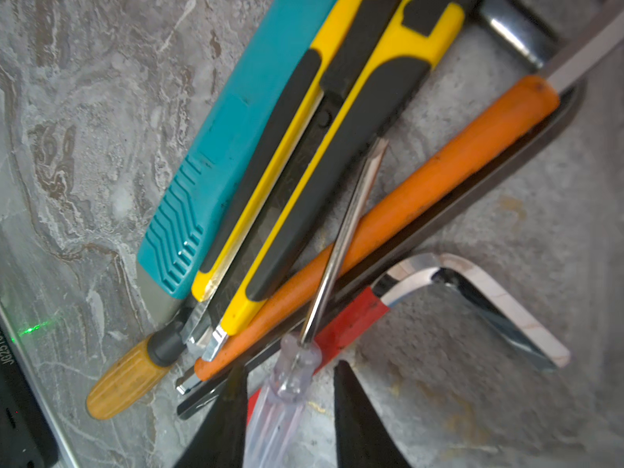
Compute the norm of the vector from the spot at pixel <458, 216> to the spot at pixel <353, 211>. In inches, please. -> Going straight from the spot at pixel <458, 216> to the spot at pixel <353, 211> covers 1.5 inches.
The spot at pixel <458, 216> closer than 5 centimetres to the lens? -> No
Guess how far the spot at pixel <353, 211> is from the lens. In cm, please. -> The estimated depth of the spot at pixel <353, 211> from the camera is 8.7 centimetres.
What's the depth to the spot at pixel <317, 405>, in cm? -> Looking through the camera, the spot at pixel <317, 405> is about 11.6 centimetres away.
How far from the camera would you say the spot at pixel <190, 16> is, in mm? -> The distance between the lens and the spot at pixel <190, 16> is 117 millimetres.
